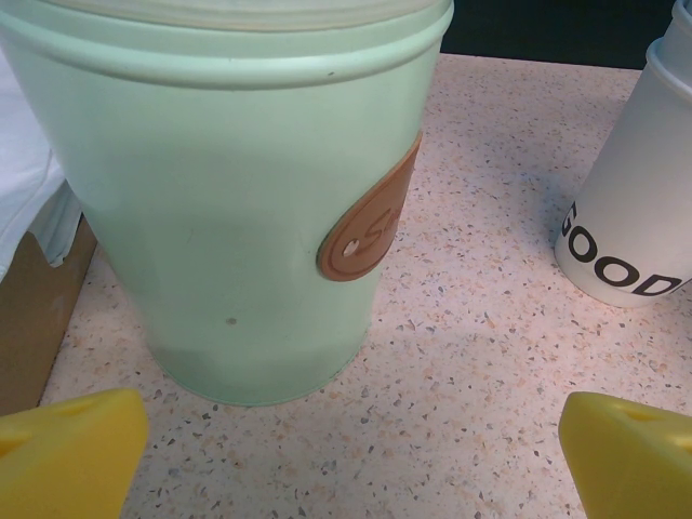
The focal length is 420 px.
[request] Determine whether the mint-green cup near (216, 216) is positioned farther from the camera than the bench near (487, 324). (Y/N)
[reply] N.
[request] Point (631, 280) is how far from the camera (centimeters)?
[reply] Estimated at 20.6 centimeters.
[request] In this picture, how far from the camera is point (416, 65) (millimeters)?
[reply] Looks like 91 millimeters.
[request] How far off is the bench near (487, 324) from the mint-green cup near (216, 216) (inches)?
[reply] I'd say 6.2 inches.
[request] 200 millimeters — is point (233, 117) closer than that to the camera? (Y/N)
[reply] Y.
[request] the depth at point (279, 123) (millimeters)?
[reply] It's 78 millimeters away.
